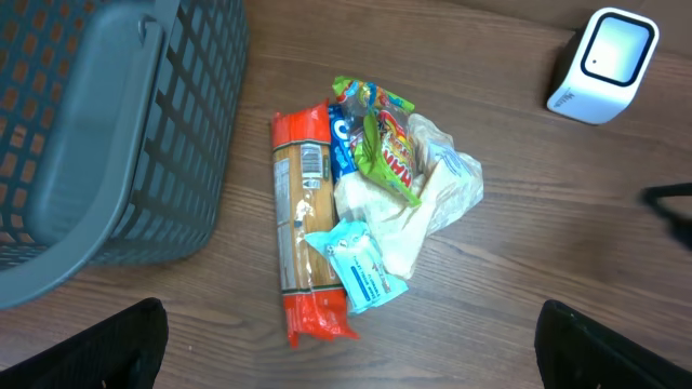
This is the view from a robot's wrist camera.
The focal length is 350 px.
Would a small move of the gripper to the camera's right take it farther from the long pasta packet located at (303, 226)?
Yes.
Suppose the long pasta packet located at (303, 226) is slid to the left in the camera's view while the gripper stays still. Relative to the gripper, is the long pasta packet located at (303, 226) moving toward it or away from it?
Away from it.
